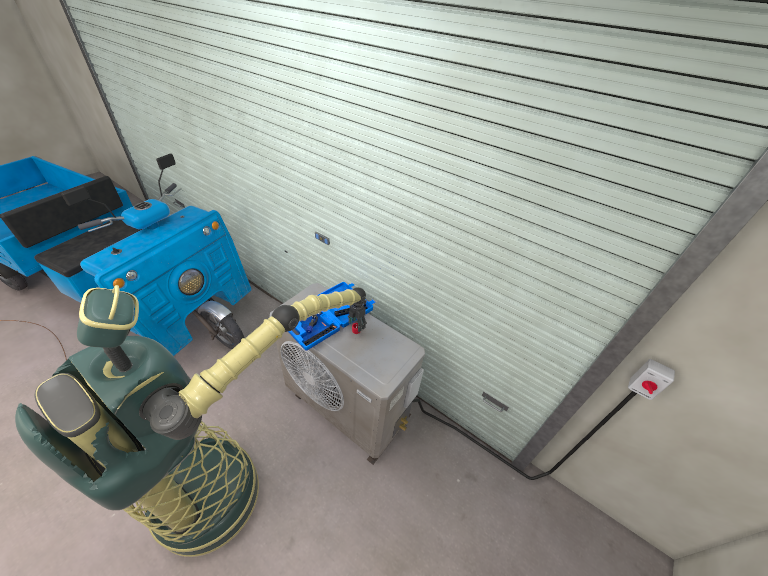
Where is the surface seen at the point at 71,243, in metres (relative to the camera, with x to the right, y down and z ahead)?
(-2.438, -0.347, 2.682)

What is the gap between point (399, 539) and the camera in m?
1.99

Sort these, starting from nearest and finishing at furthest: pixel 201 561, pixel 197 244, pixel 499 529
1. pixel 201 561
2. pixel 499 529
3. pixel 197 244

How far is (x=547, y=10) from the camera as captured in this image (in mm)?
1061

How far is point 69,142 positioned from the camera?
4570mm

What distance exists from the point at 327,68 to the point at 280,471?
7.656ft

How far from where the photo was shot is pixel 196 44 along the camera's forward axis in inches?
84.76

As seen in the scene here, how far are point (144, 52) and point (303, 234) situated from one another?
182.3 centimetres

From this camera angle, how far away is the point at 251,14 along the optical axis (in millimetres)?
1765

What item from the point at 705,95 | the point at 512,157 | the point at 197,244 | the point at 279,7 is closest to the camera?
the point at 705,95

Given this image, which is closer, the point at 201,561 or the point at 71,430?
the point at 71,430

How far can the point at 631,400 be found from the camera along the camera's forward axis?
1.65m

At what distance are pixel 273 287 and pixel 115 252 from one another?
1292 mm

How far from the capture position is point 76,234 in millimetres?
2823

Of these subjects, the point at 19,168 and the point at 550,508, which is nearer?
the point at 550,508

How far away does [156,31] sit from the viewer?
7.686ft

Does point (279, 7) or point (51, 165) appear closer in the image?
point (279, 7)

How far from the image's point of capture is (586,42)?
104.5 cm

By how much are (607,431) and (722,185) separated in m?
1.35

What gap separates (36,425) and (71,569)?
1.40 m

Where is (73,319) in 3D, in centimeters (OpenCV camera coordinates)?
(-269.1, 27.3, 297.9)

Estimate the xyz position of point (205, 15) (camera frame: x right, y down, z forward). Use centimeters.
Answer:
(-102.4, -156.3, 197.1)

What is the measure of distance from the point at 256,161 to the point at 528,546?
2.98 metres
